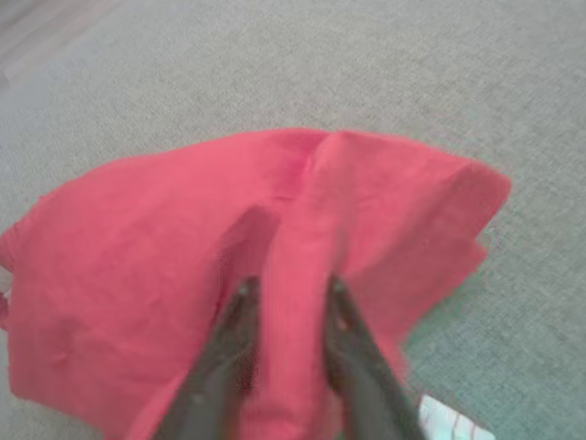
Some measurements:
Measure the straight-line distance from point x=32, y=122 to point x=217, y=100. [meters] Number only. -> 0.185
Measure the straight-line distance from point x=561, y=317 to point x=506, y=163. [meters] Number only. -> 0.072
Measure the straight-line distance from point x=150, y=118 to point x=156, y=52. [meters] Number only. -> 0.083
So how far away from us is point x=510, y=436 in this picture, in meters? Number only. -> 0.115
How far from the camera would you say point x=561, y=317 is, in meters? Number only. -> 0.130
Which object lies further away from the lens, point x=150, y=118 or point x=506, y=163? -> point x=150, y=118
what depth is point x=156, y=52 at
[meters] Number only. -> 0.315
